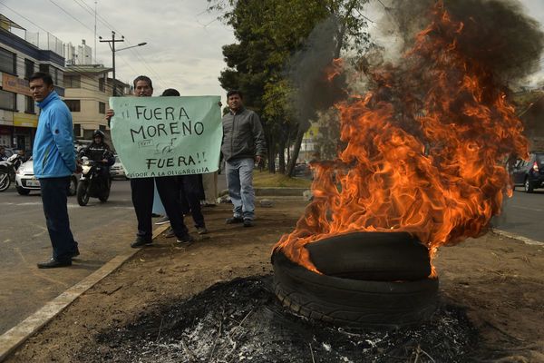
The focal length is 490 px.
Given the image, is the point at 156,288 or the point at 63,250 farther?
the point at 63,250

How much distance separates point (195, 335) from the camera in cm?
310

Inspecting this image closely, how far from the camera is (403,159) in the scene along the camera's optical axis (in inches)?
135

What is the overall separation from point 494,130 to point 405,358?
182 cm

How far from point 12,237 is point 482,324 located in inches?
261

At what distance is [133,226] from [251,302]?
576cm

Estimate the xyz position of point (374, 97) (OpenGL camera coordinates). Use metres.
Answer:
(0.81, 0.67, -3.90)

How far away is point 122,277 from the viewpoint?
4715 millimetres

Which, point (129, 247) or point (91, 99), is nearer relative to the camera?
point (129, 247)

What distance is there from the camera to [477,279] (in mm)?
4672

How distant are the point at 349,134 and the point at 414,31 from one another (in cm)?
111

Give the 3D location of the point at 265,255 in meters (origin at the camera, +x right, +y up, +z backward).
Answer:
(-0.08, -0.84, -5.54)

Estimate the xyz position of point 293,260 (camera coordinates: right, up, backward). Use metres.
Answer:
(0.14, -0.52, -3.21)

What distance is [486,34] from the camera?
3.75m

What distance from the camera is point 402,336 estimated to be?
2.90 metres

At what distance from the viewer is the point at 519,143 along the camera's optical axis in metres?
3.70

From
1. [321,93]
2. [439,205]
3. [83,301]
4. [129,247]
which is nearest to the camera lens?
[439,205]

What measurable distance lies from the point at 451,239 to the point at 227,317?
162 cm

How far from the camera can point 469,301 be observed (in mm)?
3926

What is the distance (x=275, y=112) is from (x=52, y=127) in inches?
697

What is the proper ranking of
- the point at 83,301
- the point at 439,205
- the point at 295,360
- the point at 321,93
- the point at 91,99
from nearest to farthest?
the point at 295,360
the point at 439,205
the point at 83,301
the point at 321,93
the point at 91,99

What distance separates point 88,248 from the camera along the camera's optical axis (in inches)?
254

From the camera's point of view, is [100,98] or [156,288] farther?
[100,98]
